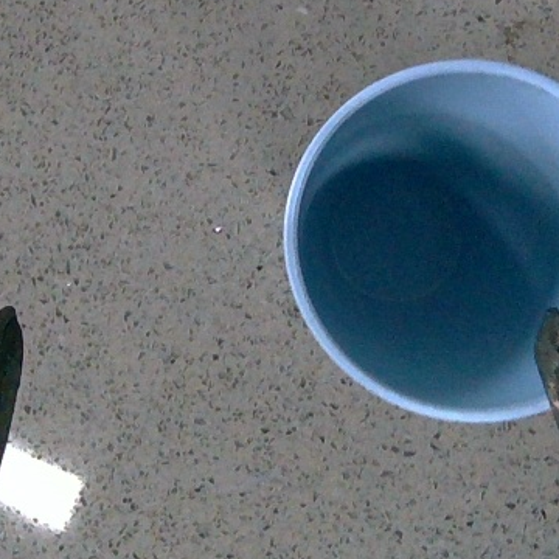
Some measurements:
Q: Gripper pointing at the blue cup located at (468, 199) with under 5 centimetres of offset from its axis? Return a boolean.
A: false
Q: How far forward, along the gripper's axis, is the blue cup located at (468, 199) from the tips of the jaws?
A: Estimated 0.117 metres.
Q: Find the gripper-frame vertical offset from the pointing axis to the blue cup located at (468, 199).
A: Shift 0.043 metres down.
